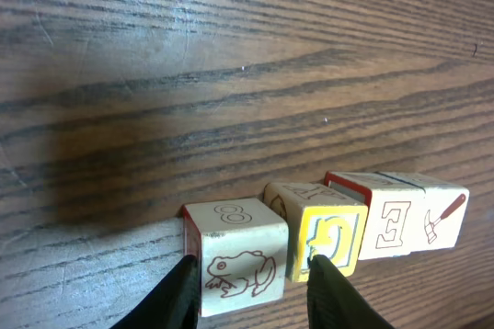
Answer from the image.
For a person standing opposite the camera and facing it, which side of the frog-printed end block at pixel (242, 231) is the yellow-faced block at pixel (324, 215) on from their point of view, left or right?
left

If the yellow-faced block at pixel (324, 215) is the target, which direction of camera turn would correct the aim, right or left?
right

